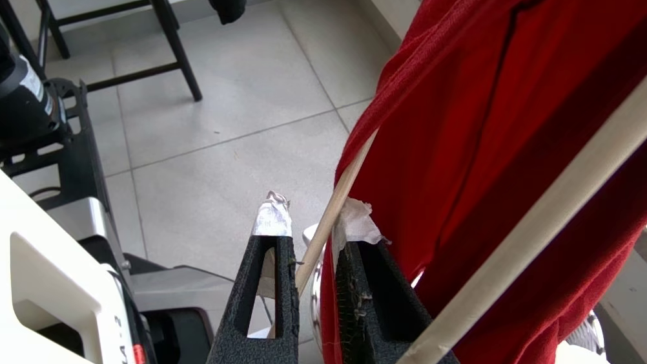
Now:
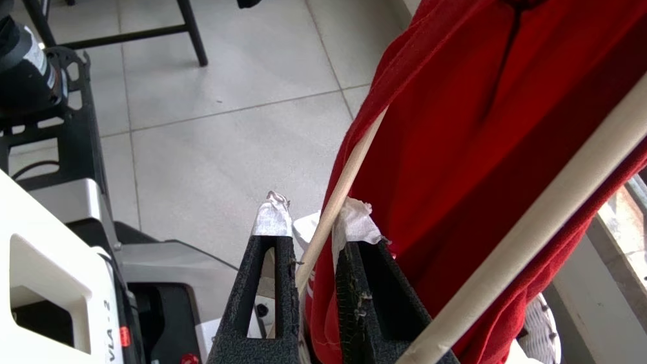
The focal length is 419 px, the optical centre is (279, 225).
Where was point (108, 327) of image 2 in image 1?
[120, 343]
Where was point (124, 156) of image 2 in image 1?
[127, 193]
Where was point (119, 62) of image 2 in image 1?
[116, 105]
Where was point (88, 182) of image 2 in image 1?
[90, 201]
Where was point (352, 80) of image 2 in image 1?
[346, 99]
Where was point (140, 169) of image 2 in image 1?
[143, 205]
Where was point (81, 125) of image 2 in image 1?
[80, 149]
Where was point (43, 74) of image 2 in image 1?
[40, 100]
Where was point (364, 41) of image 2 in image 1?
[353, 61]
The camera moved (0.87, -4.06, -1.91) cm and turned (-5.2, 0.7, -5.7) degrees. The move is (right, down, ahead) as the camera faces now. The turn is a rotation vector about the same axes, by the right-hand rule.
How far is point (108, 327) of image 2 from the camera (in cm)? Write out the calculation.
In image 1: (120, 343)
Lens distortion: small
With the camera's turn undone = (120, 343) rotated by (5.2, -0.7, 5.7) degrees = (108, 287)
Disparity in y = 287 − 327 = -40 px
Pixels from centre = 287 − 225 = 62 px
Depth = (focal length × move down − pixels from centre × move ahead) / disparity = (419 × (-4.06) − 62 × (-1.91)) / (-40) = (-1701.14 − (-118.42)) / (-40) = -1582.72 / (-40) = 39.6 cm
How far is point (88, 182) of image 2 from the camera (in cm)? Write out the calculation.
In image 1: (90, 201)
Lens distortion: small
With the camera's turn undone = (90, 201) rotated by (5.2, -0.7, 5.7) degrees = (87, 143)
Disparity in y = 143 − 182 = -39 px
Pixels from centre = 143 − 225 = -82 px
Depth = (focal length × move down − pixels from centre × move ahead) / disparity = (419 × (-4.06) − (-82) × (-1.91)) / (-39) = (-1701.14 − 156.62) / (-39) = -1857.76 / (-39) = 47.6 cm
